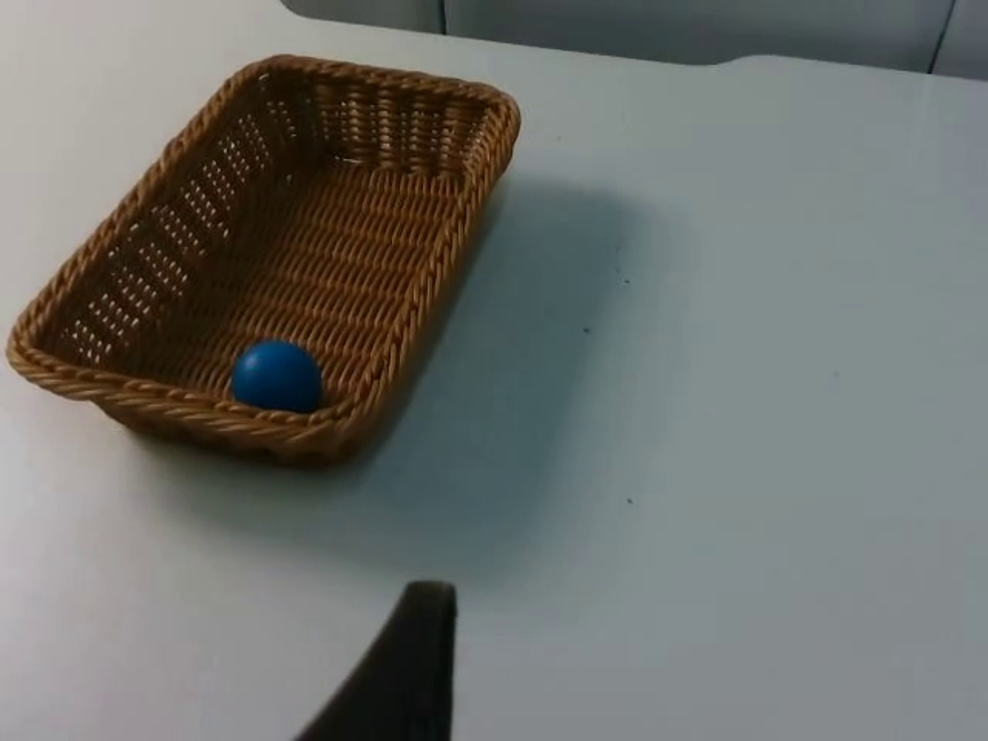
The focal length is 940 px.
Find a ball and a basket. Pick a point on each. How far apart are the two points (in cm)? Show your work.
Ball: pixel (275, 377), depth ≈ 46.5 cm
Basket: pixel (306, 215), depth ≈ 61.0 cm
Gap in the image plane ≈ 10.9 cm
Depth gap = 61.0 - 46.5 = 14.5 cm
Total distance = √(gap in the image plane² + depth gap²) = √(10.9² + 14.5²) = 18.1 cm
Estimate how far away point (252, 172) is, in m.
0.621
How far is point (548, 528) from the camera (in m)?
0.456
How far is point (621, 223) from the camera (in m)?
0.609
